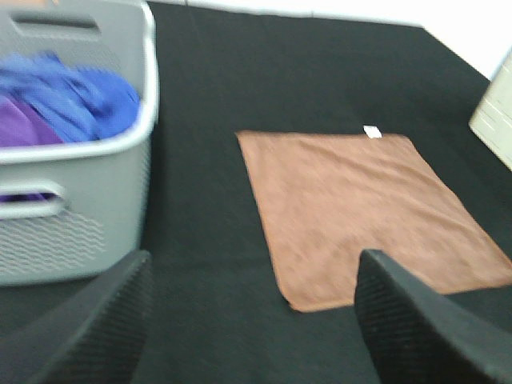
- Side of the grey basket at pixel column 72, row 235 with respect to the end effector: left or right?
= left
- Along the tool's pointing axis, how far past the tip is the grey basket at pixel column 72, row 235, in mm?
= 215
